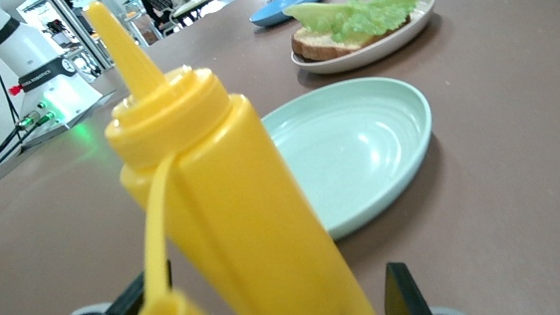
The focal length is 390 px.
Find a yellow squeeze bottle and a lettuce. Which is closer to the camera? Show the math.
Yellow squeeze bottle: at (241, 219), depth: about 11.4 cm
Lettuce: at (355, 20), depth: about 46.4 cm
Compare the depths: 11.4 < 46.4
Closer to the camera: yellow squeeze bottle
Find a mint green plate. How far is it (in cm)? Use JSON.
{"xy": [352, 139], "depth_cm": 32.2}
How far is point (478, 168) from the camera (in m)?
0.24
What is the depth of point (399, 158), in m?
0.27
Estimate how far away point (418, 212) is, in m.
0.23
